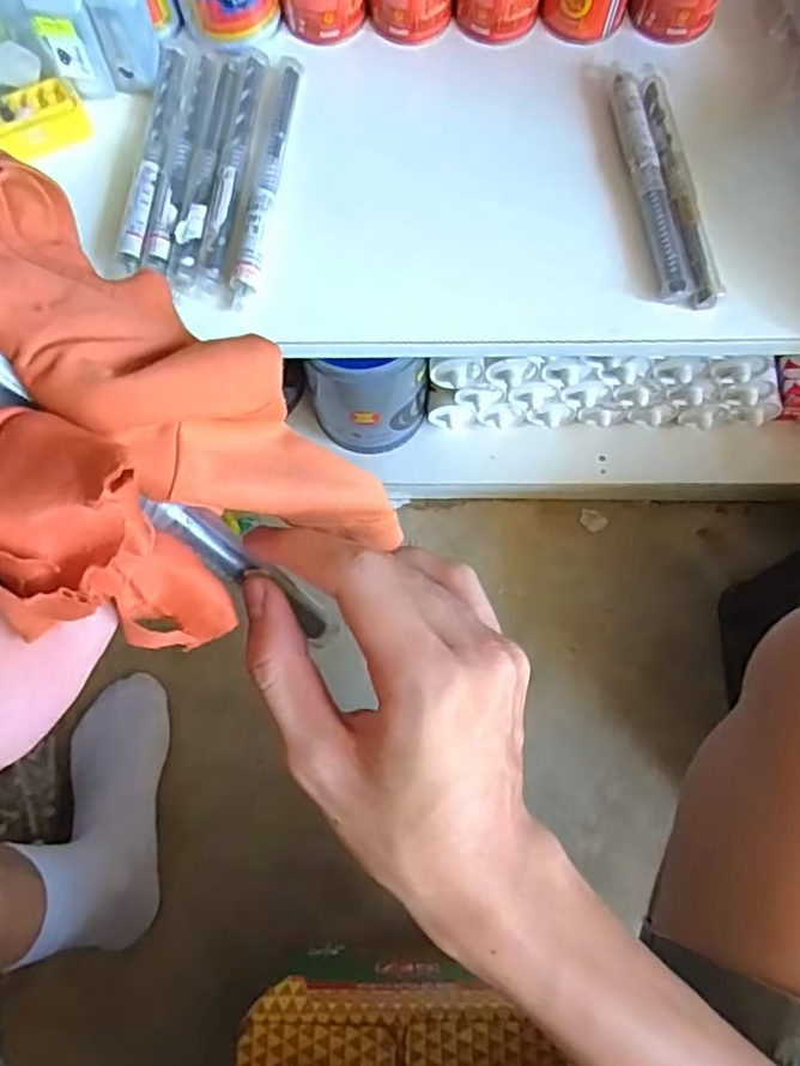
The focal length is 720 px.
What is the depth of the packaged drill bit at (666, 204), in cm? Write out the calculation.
Opposite edges: (631, 71), (695, 310)
Real size ~ 15.1 cm
Size in the image = sqrt((695 - 631)**2 + (310 - 71)**2) = 247 px
Distance from the camera = focal length * real size / size in the image = 720 * 15.1 / 247 = 44.0 cm
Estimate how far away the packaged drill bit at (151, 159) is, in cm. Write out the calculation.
Opposite edges: (178, 47), (126, 273)
Real size ~ 14.6 cm
Size in the image = sqrt((178 - 126)**2 + (273 - 47)**2) = 232 px
Distance from the camera = focal length * real size / size in the image = 720 * 14.6 / 232 = 45.3 cm
